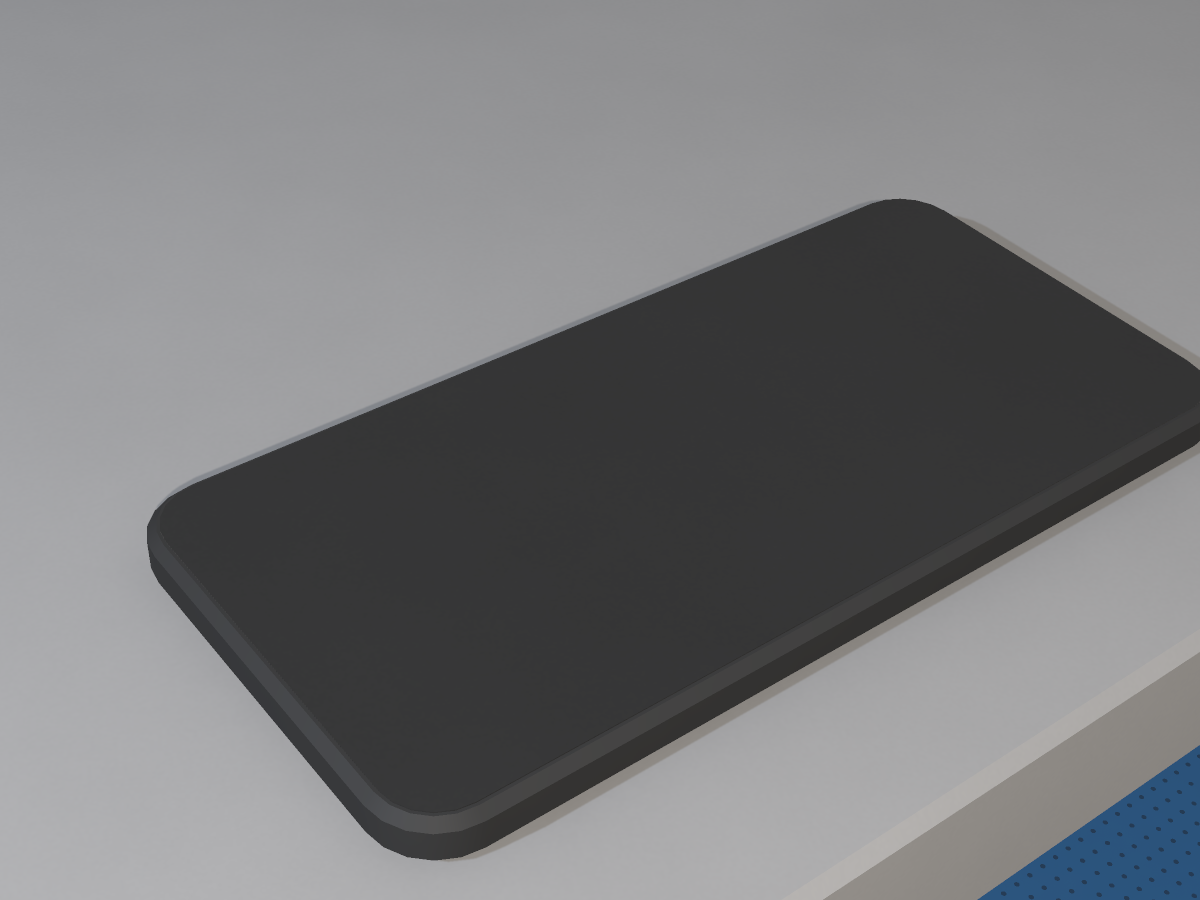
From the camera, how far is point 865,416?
0.290 meters

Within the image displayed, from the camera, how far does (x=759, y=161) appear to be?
364mm

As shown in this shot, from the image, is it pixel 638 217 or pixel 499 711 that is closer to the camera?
pixel 499 711

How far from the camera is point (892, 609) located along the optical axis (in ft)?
0.865

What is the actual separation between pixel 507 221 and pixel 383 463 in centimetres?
8.2

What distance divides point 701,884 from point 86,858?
75 mm

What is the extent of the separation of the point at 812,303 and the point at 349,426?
8.2 centimetres

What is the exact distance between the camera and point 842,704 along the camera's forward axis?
0.254 metres

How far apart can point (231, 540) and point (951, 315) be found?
0.411 ft

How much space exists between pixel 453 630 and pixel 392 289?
0.093m

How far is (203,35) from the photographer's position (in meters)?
0.396

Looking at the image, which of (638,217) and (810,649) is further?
(638,217)

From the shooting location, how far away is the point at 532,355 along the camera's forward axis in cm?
29.9

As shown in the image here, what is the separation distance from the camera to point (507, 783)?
0.230 metres

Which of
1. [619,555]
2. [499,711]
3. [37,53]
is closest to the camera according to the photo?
[499,711]

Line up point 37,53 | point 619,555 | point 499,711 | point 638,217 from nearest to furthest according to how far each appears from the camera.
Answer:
point 499,711 → point 619,555 → point 638,217 → point 37,53

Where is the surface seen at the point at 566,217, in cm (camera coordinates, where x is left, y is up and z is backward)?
(0.6, 4.3, -34.6)

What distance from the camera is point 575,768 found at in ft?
0.769

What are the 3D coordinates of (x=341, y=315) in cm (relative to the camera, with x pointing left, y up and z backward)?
(4.4, 2.3, -31.9)

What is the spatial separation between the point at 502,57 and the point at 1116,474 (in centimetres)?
17.0

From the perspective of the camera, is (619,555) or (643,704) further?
(619,555)

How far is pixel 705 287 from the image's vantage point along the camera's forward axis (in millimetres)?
315

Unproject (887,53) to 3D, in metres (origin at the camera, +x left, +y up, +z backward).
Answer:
(-0.061, 0.085, -0.401)
